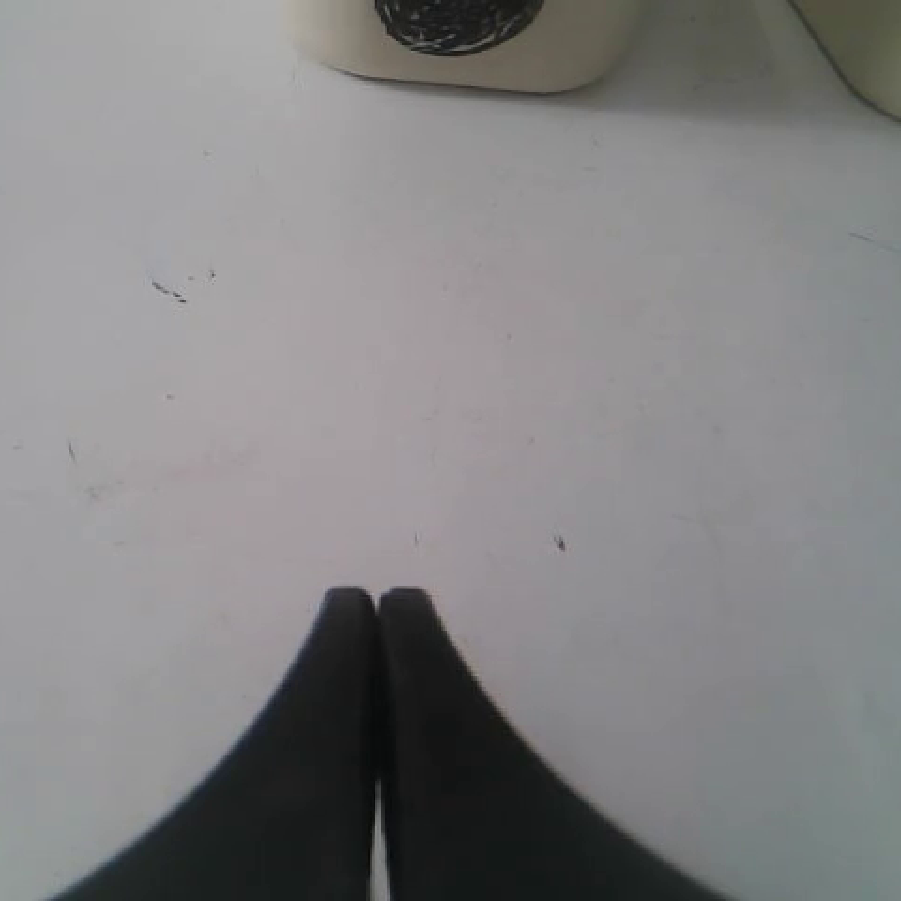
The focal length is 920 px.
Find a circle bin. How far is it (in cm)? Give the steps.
Position in the image: (460, 42)
Endpoints: (299, 45), (626, 45)
Apparent size = 626 - 299 = 327 px
Actual size ≈ 14.2 cm
Depth = focal length · actual size / apparent size = 920 · 14.2 / 327 = 40.0 cm
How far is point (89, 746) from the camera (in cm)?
20.4
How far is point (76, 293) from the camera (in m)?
0.300
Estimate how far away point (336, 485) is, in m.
0.259
